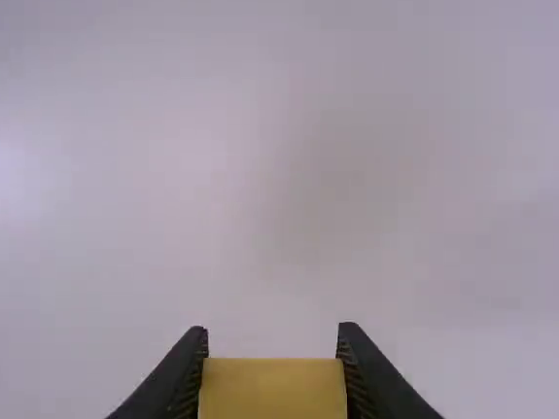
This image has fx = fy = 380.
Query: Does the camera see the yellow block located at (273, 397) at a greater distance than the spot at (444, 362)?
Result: No
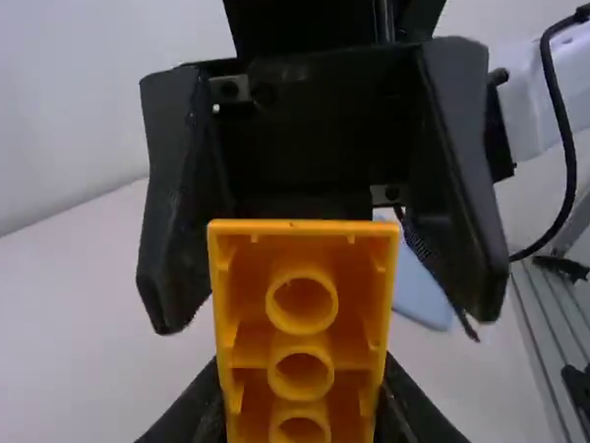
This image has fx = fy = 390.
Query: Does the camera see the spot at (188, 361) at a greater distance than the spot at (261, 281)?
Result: Yes
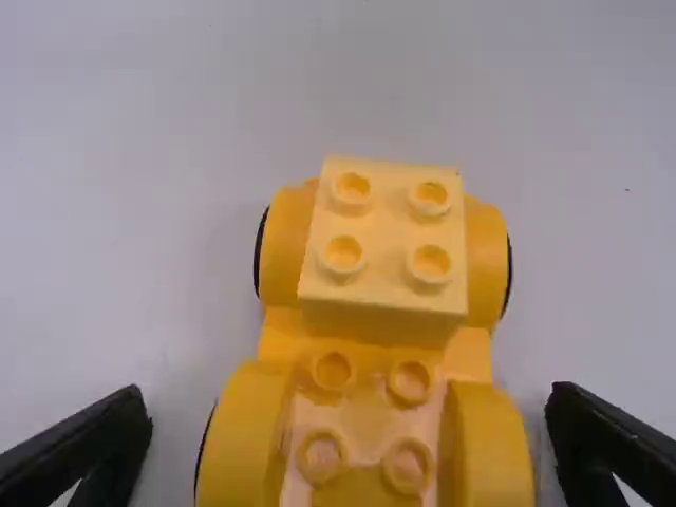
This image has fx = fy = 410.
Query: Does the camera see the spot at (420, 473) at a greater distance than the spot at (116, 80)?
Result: No
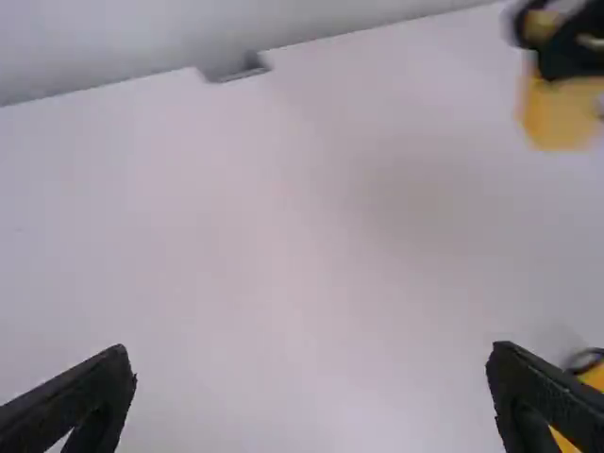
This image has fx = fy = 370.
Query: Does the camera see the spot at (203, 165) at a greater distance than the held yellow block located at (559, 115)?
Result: Yes
